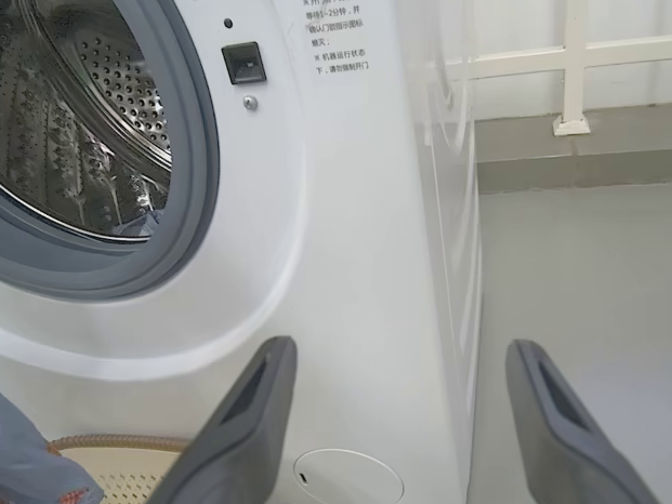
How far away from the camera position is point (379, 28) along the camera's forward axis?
253mm

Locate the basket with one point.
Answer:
(140,490)

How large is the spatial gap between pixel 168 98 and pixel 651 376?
22.95 inches

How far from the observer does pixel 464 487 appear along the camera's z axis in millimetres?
471

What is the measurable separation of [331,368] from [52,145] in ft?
1.367

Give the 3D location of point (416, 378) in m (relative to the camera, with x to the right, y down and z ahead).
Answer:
(0.058, 0.091, 0.375)

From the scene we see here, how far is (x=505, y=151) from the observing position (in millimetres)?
971

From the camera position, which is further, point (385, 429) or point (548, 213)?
point (548, 213)

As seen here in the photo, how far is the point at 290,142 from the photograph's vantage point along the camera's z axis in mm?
314

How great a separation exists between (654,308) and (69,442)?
0.707 meters

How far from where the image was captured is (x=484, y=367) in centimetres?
64.7

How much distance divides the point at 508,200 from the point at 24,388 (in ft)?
2.724

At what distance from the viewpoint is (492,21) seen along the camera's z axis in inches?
37.65

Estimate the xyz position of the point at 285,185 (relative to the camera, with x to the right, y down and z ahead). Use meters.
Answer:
(-0.030, -0.041, 0.332)

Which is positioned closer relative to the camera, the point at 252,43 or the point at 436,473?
the point at 252,43

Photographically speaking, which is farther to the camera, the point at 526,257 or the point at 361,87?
the point at 526,257

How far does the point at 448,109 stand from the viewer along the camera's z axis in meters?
0.400

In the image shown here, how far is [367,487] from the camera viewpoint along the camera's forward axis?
46.3 centimetres
